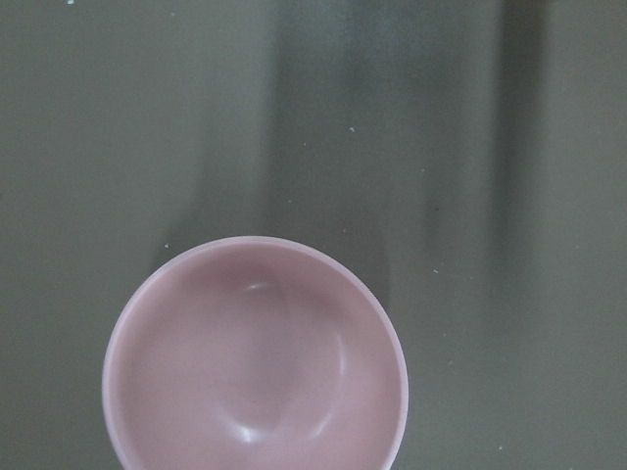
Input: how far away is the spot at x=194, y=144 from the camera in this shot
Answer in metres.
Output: approximately 0.260m
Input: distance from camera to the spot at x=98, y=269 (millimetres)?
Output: approximately 261mm
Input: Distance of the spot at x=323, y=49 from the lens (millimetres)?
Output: approximately 258mm
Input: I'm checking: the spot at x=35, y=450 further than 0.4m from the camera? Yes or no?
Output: no
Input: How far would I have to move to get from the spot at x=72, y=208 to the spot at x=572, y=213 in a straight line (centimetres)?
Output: approximately 28.3cm
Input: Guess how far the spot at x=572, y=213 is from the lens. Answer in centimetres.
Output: approximately 24.9cm
